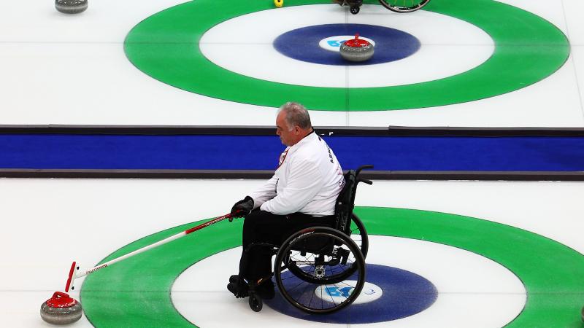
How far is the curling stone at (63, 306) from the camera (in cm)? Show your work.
Edges: (39, 309), (82, 309)
Real span ≈ 28.6 cm
Apparent span = 82 - 39 = 43 px
Focal length ≈ 2410 px
Depth = focal length · real span / apparent span = 2410 · 28.6 / 43 = 1602.9 cm
